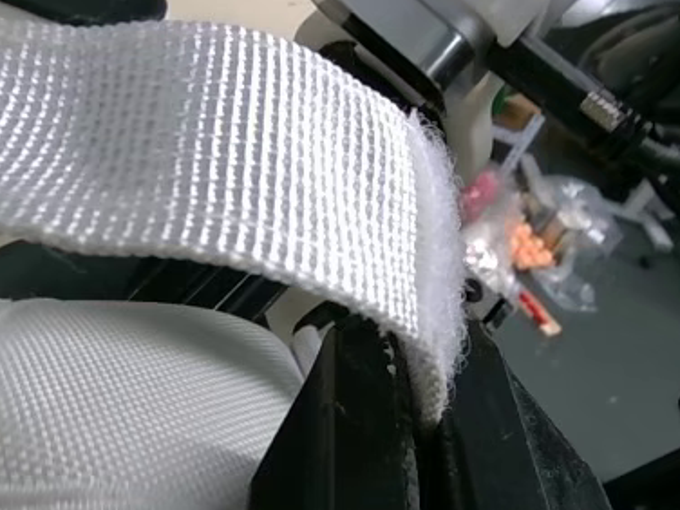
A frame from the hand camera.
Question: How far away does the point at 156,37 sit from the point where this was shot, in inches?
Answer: 2.9 in

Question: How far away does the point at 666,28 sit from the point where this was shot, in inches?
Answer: 8.2 in

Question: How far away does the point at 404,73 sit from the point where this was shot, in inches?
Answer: 5.6 in

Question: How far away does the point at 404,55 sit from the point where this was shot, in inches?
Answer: 5.2 in

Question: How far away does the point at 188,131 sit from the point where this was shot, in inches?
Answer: 2.6 in

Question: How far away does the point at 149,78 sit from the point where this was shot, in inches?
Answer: 2.8 in

